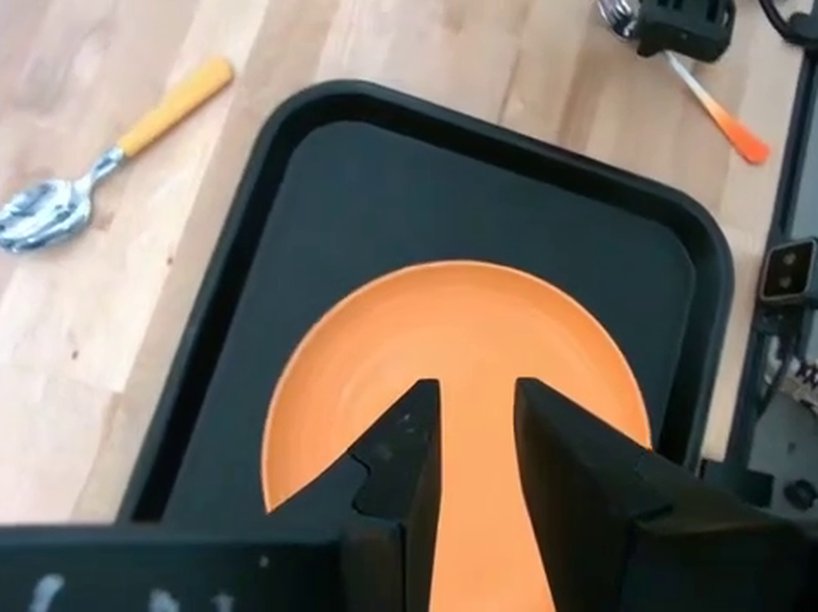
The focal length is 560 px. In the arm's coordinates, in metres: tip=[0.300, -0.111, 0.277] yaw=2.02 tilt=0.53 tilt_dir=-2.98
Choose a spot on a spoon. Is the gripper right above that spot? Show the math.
Spoon: at (44, 215)
Spot straight below the gripper: (385, 396)
Gap right in the picture ≈ -0.221 m
Gap up in the picture ≈ 0.115 m
Picture right, in the arm's axes = (cos(yaw), sin(yaw)) = (cos(2.02), sin(2.02)) = (-0.434, 0.901)
Picture up, in the arm's axes = (-sin(yaw), cos(yaw)) = (-0.901, -0.434)
Move = gap right * picture right + gap up * picture up = -0.221 * (-0.434, 0.901) + 0.115 * (-0.901, -0.434) = (-0.008, -0.249) m
Goal = tip + move = (0.300, -0.111) + (-0.008, -0.249) = (0.292, -0.360) m
Length of the move = sqrt((-0.008)^2 + (-0.249)^2) = 0.249 m
Lined up (within 0.02 m)? 0.249 >= 0.02, so no
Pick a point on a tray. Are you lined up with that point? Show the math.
Tray: at (389, 185)
Spot straight below the gripper: (385, 396)
Gap right in the picture ≈ 0.002 m
Gap up in the picture ≈ 0.149 m
Picture right, in the arm's axes = (cos(yaw), sin(yaw)) = (cos(2.02), sin(2.02)) = (-0.434, 0.901)
Picture up, in the arm's axes = (-sin(yaw), cos(yaw)) = (-0.901, -0.434)
Move = gap right * picture right + gap up * picture up = 0.002 * (-0.434, 0.901) + 0.149 * (-0.901, -0.434) = (-0.135, -0.063) m
Goal = tip + move = (0.300, -0.111) + (-0.135, -0.063) = (0.165, -0.174) m
Length of the move = sqrt((-0.135)^2 + (-0.063)^2) = 0.149 m
Lined up (within 0.02 m)? 0.149 >= 0.02, so no
